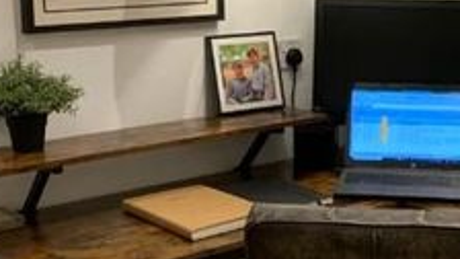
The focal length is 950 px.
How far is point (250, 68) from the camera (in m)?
2.727
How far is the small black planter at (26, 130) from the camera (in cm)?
223.2
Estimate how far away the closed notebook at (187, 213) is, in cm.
232.0
